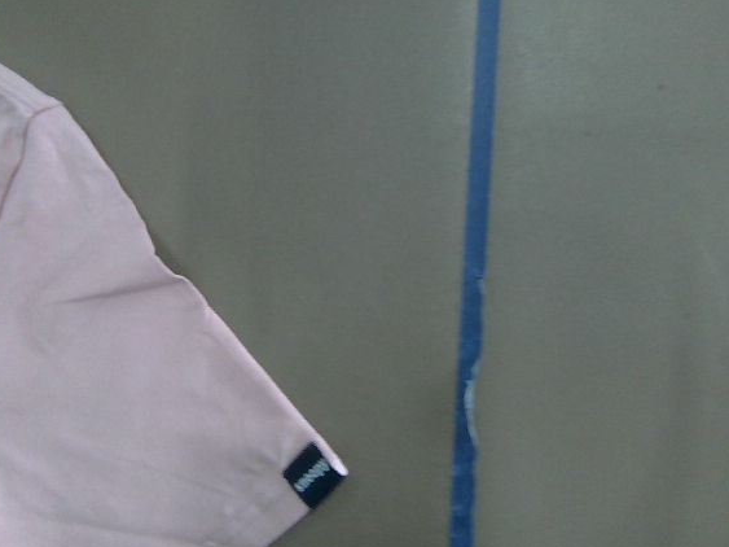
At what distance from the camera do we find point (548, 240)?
0.854 ft

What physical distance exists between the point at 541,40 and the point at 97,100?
0.212m

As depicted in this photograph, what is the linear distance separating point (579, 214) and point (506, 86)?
0.066 m

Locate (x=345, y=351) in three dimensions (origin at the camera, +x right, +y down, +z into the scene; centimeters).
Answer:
(-0.9, 3.5, 26.5)

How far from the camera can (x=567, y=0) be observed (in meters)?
0.271

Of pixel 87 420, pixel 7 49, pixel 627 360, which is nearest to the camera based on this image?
pixel 627 360

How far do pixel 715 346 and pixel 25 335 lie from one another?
30.7 centimetres

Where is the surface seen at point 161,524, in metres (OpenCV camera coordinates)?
(-0.090, 0.111, 0.265)

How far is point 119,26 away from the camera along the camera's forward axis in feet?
0.956

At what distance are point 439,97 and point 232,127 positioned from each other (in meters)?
0.098

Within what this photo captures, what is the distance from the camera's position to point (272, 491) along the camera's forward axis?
262 mm

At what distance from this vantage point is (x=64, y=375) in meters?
0.277

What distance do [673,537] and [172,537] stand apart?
21.0 cm

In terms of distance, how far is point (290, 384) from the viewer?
26.6cm

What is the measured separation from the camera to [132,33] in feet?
0.953

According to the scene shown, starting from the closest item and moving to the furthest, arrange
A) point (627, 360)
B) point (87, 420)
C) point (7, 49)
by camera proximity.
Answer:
point (627, 360), point (87, 420), point (7, 49)

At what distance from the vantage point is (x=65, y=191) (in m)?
0.285

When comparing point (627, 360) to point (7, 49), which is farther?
point (7, 49)

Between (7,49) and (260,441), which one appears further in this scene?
(7,49)

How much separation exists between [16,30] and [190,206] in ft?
0.435

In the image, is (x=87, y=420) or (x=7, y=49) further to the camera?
(x=7, y=49)

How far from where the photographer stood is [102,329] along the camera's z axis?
0.909 ft

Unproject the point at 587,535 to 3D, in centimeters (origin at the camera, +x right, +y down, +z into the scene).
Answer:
(9.1, 10.7, 24.7)
